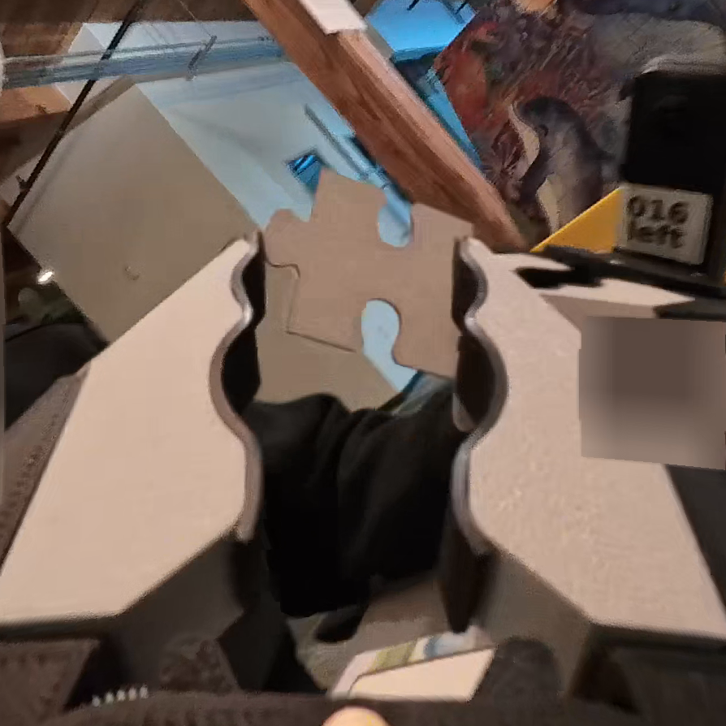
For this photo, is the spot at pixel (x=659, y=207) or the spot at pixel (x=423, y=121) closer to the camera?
The spot at pixel (x=659, y=207), it seems.
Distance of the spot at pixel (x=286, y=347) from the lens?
Approximately 490.2cm.
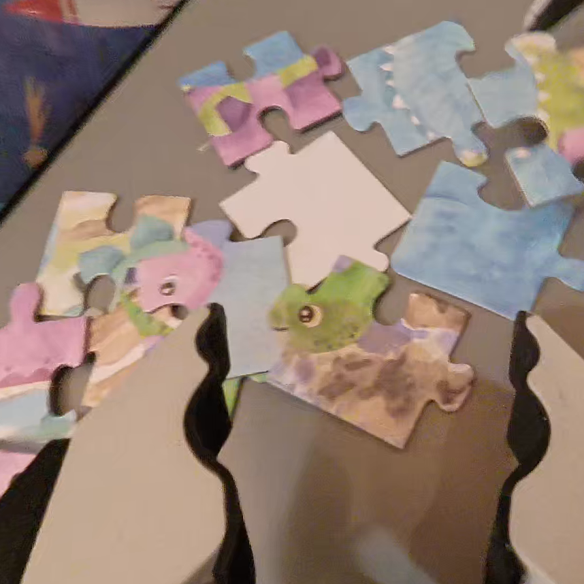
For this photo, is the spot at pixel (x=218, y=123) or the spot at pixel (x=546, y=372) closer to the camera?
The spot at pixel (x=546, y=372), it seems.
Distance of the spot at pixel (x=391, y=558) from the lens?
Approximately 13.6cm.
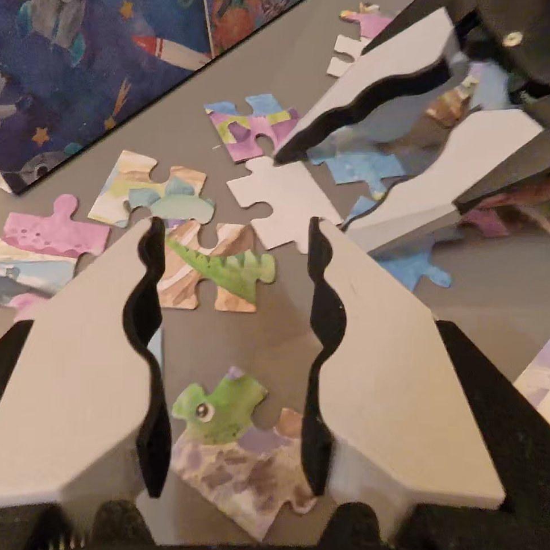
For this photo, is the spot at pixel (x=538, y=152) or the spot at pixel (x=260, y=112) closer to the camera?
The spot at pixel (x=538, y=152), it seems.
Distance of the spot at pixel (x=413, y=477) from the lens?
Approximately 6.7cm.
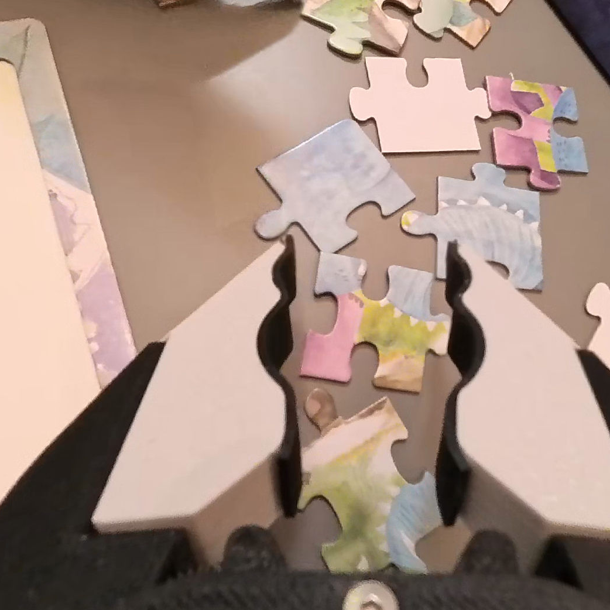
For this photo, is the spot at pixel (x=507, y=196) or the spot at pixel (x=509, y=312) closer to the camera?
The spot at pixel (x=509, y=312), it seems.
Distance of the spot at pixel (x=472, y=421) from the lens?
Approximately 7.4cm.
